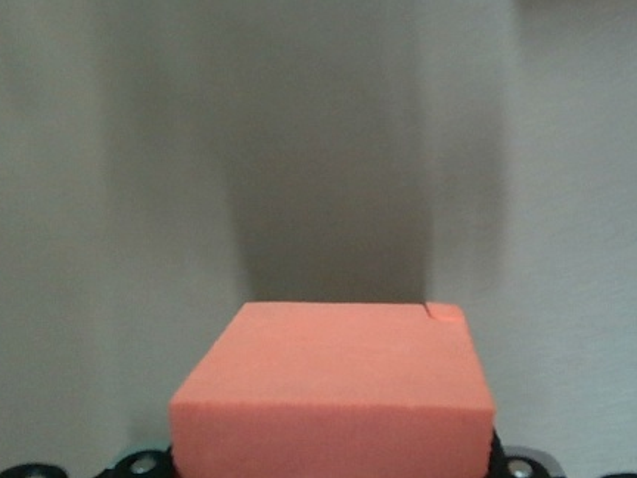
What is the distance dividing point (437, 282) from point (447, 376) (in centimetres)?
8.9

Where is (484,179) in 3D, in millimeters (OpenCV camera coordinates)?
(58, -21, 194)

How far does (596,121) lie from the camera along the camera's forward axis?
18.1cm

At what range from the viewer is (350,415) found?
0.107 meters

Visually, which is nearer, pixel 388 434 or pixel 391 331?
pixel 388 434

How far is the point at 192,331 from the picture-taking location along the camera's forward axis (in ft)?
0.772

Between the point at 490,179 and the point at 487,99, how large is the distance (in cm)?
2.7

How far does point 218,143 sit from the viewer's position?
21.8 cm

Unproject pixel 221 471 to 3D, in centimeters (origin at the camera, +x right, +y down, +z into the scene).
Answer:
(-1.8, 4.4, 11.3)

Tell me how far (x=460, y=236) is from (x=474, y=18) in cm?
7.5

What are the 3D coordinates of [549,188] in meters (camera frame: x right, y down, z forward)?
(0.079, -0.017, 0.189)

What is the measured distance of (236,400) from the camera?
0.362ft

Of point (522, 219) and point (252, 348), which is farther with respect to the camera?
point (522, 219)

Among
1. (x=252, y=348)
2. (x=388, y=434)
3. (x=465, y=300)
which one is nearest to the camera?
(x=388, y=434)

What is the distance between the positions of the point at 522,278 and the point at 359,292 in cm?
6.0

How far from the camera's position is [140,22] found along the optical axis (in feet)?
0.714

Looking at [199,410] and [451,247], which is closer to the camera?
[199,410]

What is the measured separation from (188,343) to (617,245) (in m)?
0.166

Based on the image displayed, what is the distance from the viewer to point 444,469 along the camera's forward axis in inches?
4.23

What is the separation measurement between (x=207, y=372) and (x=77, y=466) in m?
0.177

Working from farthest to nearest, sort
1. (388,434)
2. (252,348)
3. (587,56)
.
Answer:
1. (587,56)
2. (252,348)
3. (388,434)

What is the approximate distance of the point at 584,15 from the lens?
17.6 centimetres

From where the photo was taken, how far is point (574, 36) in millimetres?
178
